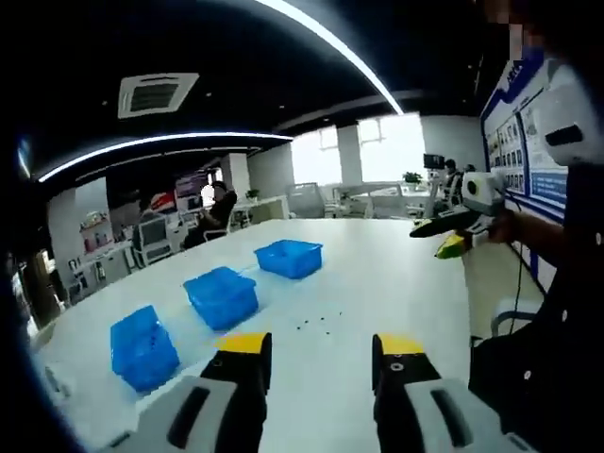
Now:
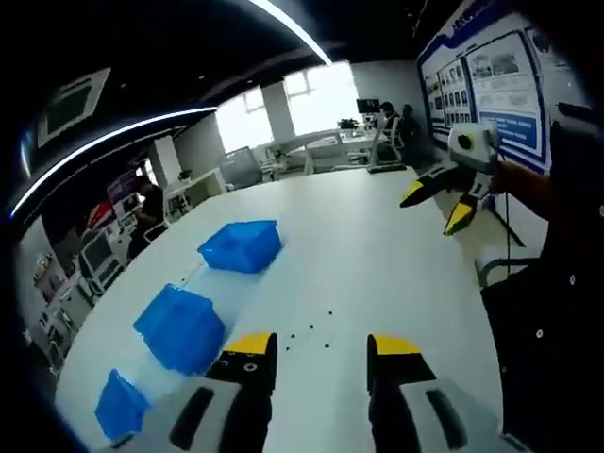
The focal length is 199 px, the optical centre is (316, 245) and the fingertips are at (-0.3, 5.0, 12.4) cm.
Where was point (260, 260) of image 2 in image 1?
[302, 271]
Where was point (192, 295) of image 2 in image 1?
[240, 277]
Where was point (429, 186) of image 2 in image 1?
[438, 224]
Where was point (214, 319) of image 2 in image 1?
[252, 297]
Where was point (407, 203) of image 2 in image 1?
[416, 234]
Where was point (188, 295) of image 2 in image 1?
[236, 277]
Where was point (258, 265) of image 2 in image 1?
[299, 274]
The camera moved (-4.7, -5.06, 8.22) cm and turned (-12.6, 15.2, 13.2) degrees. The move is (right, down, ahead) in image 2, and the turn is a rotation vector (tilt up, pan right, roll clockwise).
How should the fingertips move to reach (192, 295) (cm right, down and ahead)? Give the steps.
In image 1: (240, 277)
Lens distortion: too large to triangulate
Estimated depth: about 26.9 cm
Right of the camera: about -19.9 cm
Down from the camera: about 8.1 cm
Offset = (right, down, depth) - fingertips = (-19.9, 8.1, 26.9) - (-0.3, 5.0, 12.4) = (-19.6, 3.1, 14.5) cm
Between the fingers? no
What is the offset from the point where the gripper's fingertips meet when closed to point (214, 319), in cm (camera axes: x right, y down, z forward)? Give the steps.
In image 1: (252, 297)
Lens distortion: too large to triangulate
Estimated depth: about 24.6 cm
Right of the camera: about -14.7 cm
Down from the camera: about 10.7 cm
Offset = (right, down, depth) - fingertips = (-14.7, 10.7, 24.6) - (-0.3, 5.0, 12.4) = (-14.4, 5.7, 12.2) cm
Between the fingers? no
